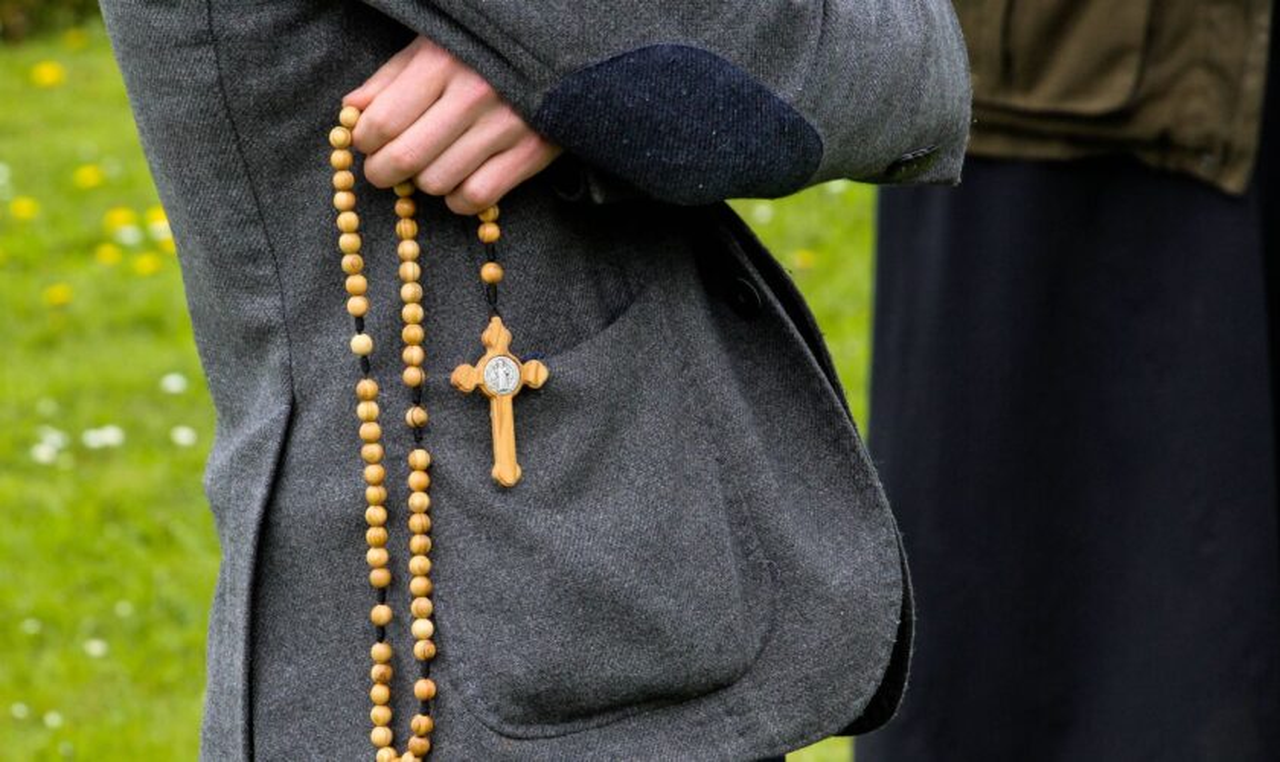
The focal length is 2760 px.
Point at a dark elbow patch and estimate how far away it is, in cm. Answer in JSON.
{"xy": [683, 127], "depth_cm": 103.2}
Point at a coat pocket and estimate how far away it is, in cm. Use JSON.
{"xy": [607, 541], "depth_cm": 106.0}
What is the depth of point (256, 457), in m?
1.08
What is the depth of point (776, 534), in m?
1.10
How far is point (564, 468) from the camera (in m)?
1.06
